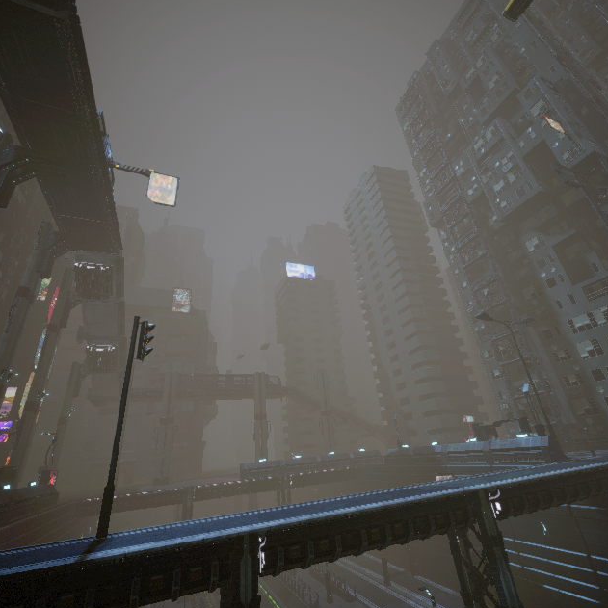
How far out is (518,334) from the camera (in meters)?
41.8

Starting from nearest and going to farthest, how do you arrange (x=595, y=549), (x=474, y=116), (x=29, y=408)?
(x=595, y=549) < (x=29, y=408) < (x=474, y=116)

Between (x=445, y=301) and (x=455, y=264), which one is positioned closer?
(x=455, y=264)

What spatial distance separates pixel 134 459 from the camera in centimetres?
6167

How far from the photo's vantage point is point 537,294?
41.6 metres

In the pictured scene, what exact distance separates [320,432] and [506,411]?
43291 mm

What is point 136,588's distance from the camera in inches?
420

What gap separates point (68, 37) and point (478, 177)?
165 feet

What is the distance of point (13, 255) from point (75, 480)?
51151mm

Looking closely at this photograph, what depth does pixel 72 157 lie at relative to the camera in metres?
25.5

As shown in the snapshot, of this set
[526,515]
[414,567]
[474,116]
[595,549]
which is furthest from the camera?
[474,116]

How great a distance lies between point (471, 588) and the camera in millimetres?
18115

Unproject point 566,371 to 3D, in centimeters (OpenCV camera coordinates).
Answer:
(3192, 819, 3763)

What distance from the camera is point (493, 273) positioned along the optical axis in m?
44.5

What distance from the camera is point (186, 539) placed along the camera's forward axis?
11.5 m

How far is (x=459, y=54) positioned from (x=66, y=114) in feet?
221

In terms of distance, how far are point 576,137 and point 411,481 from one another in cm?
4619

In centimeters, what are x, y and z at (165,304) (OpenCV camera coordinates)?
(-3525, 20, 7825)

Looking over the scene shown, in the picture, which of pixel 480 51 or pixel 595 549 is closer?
pixel 595 549

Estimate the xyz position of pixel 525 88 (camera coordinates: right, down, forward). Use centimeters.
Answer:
(3043, -2967, 4233)

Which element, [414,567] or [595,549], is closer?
[595,549]

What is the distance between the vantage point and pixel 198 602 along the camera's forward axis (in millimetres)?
35461

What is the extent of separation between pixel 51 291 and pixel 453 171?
230 feet
